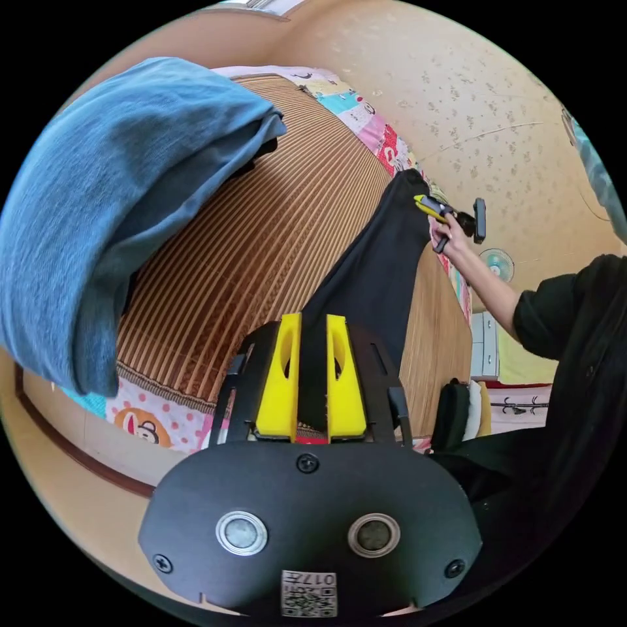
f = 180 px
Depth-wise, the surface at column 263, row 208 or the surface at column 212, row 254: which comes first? The surface at column 212, row 254
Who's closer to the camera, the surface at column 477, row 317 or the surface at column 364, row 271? The surface at column 364, row 271
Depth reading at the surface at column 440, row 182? 107.2 cm
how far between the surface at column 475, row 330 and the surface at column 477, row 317 20.8 cm
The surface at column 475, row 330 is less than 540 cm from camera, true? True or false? True
